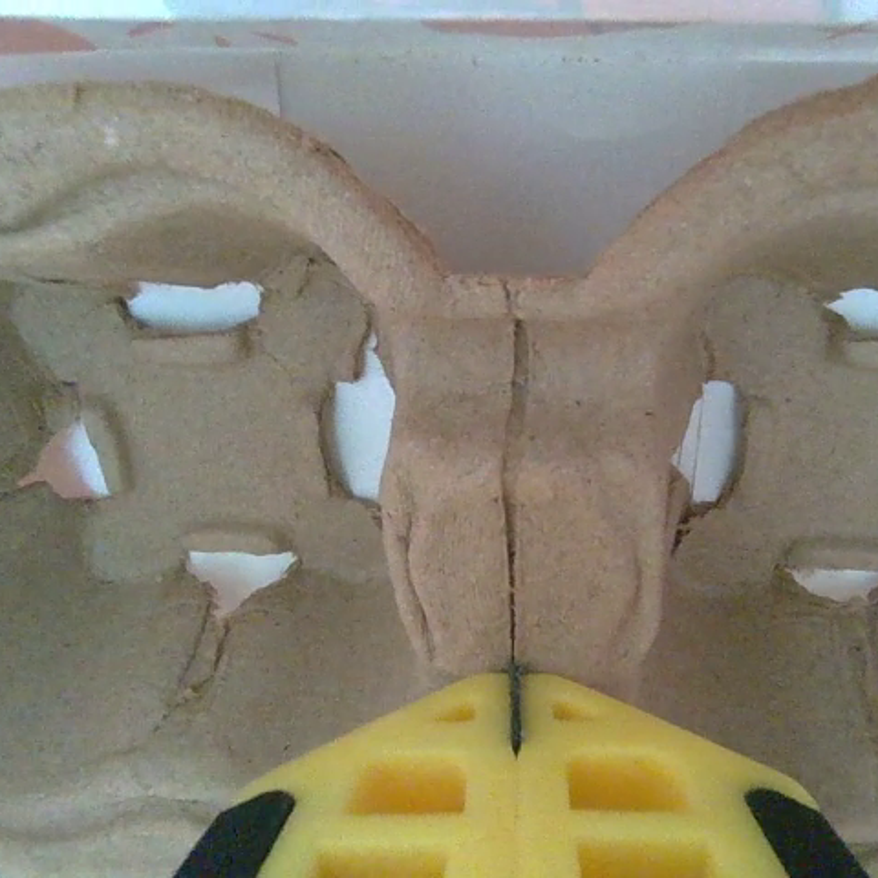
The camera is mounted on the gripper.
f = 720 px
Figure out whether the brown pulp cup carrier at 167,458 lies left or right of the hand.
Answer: Left
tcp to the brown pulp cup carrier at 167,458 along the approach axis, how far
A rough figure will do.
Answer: 0.04m
